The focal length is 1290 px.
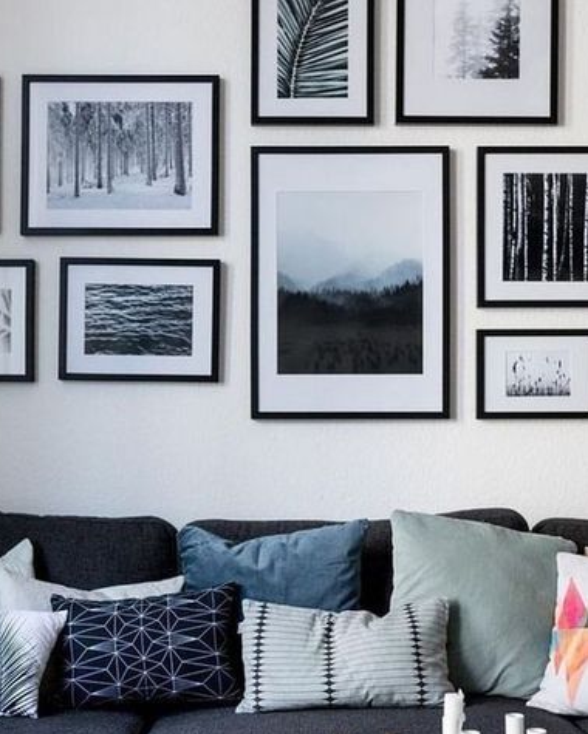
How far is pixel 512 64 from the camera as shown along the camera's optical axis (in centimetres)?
360

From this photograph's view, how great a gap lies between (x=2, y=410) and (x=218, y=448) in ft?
2.00

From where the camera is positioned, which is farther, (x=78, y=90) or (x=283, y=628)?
(x=78, y=90)

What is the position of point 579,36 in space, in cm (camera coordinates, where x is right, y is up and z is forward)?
(79, 92, 361)

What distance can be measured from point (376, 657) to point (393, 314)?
106cm

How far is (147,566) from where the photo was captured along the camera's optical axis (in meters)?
3.23

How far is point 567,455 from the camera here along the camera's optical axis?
358cm

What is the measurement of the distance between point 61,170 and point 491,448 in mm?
1414

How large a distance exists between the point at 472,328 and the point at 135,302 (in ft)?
3.06

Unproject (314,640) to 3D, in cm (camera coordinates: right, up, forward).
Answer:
(5, -62, 290)

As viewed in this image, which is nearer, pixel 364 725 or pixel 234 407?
pixel 364 725

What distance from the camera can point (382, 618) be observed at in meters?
2.98

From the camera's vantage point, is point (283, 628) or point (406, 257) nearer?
point (283, 628)

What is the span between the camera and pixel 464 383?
11.8ft

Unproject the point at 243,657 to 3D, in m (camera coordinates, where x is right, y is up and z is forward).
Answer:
(-0.12, -0.67, 2.95)

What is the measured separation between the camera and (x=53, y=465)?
3.56 metres

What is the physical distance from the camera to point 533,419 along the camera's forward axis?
358 centimetres

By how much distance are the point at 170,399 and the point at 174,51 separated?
962mm

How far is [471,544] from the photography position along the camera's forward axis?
10.2ft

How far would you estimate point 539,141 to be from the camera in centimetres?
361

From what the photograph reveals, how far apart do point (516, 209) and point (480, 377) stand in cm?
48
